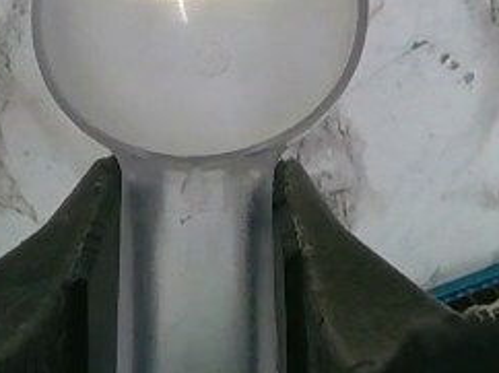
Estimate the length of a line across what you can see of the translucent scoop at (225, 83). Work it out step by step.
True size ≈ 5.0 cm
Edge pixels: (48, 83), (345, 83)
Size in pixels = 345 − 48 = 297 px
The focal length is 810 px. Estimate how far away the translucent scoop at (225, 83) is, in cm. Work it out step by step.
Depth = focal length × true size ÷ size in pixels = 810 × 5.0 ÷ 297 = 13.6 cm
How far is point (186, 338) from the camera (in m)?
0.129
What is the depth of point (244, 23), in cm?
13.5
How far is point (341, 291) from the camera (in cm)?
8.4
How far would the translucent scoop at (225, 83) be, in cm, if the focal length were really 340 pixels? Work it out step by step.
Depth = focal length × true size ÷ size in pixels = 340 × 5.0 ÷ 297 = 5.7 cm
